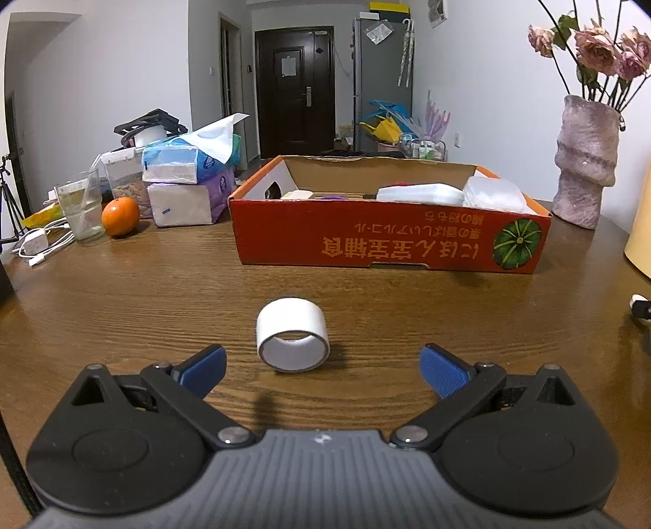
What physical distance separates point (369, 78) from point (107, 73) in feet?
8.404

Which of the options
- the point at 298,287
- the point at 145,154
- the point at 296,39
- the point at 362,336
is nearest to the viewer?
the point at 362,336

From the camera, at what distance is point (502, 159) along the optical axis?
3.720 ft

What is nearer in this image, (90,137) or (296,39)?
(90,137)

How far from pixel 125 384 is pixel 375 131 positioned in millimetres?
2729

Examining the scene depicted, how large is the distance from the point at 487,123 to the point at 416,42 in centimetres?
166.6

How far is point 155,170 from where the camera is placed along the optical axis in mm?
368

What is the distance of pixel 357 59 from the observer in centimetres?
234.6

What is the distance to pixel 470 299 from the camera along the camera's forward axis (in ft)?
0.828

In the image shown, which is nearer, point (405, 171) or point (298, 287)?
point (298, 287)

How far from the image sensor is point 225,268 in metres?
0.305

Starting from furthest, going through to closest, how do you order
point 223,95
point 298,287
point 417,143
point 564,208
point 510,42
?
point 223,95
point 417,143
point 510,42
point 564,208
point 298,287

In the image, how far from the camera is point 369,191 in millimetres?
482

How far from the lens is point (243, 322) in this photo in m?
0.235

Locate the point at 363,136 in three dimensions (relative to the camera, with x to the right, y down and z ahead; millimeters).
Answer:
(383, -1311, 2729)

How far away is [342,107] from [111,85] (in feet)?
10.658

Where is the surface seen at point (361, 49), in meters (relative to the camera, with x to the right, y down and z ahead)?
(0.353, -2.081, 2.290)

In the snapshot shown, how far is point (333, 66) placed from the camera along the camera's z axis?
3.785 m

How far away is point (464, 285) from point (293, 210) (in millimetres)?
176

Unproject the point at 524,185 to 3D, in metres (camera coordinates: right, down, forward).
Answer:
(0.789, -0.340, 0.981)

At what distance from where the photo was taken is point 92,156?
2.292 m

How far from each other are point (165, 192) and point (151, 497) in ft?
1.378

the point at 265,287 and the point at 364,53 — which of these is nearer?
the point at 265,287
